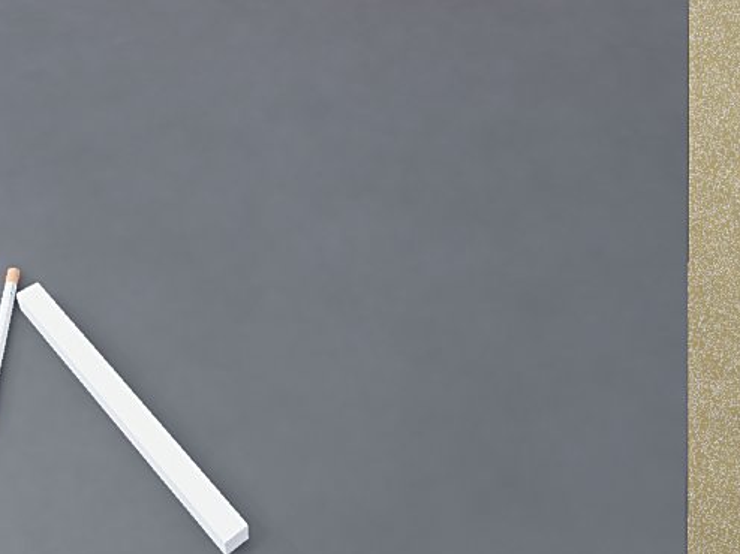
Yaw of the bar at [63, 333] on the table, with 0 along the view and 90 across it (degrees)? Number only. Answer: 48
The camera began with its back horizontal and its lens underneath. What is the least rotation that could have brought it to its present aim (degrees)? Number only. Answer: 41
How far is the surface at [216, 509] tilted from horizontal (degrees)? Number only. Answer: 0
